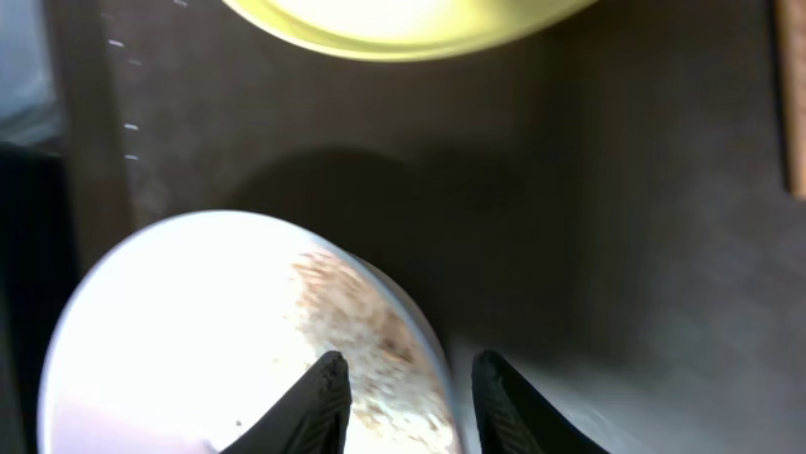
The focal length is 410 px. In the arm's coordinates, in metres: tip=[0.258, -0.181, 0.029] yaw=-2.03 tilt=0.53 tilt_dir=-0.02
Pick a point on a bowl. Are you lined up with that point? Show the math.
Bowl: pixel (379, 30)
Where the gripper would land: (427, 340)
Offset right in the image ≈ -0.017 m
Offset up in the image ≈ 0.097 m
Image right, in the arm's axes = (cos(yaw), sin(yaw)) = (cos(-2.03), sin(-2.03)) = (-0.443, -0.896)
Image up, in the arm's axes = (-sin(yaw), cos(yaw)) = (0.896, -0.443)
Move = offset right × image right + offset up × image up = -0.017 × (-0.443, -0.896) + 0.097 × (0.896, -0.443) = (0.094, -0.028) m
Target = tip + move = (0.258, -0.181) + (0.094, -0.028) = (0.352, -0.209) m
Distance to move = √(0.094² + (-0.028)²) = 0.098 m
Lined up (within 0.02 m)? 0.098 ≥ 0.02, so no
